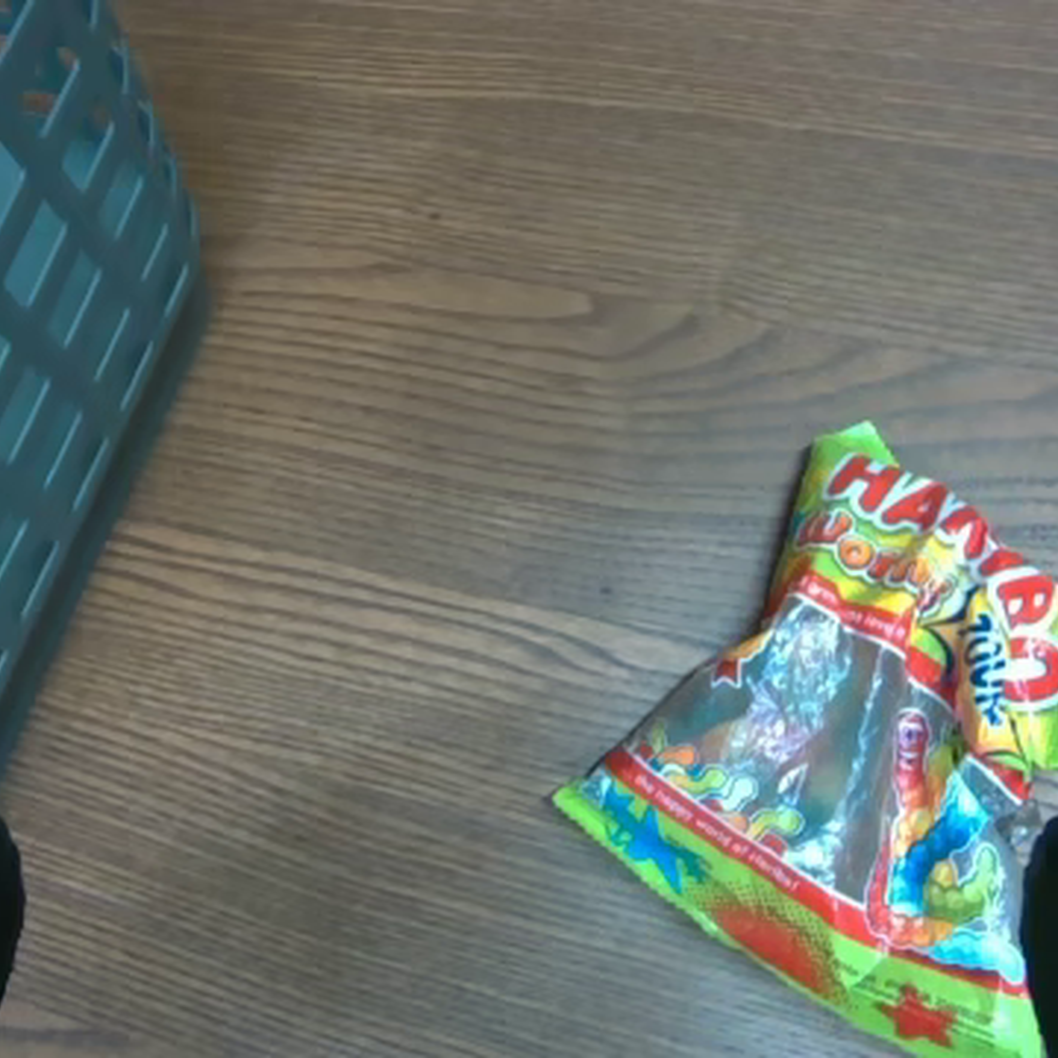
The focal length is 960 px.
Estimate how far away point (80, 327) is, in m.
0.272
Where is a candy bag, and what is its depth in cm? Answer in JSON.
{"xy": [809, 797], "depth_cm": 26.5}
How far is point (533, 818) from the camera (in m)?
0.306
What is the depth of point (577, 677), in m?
0.319
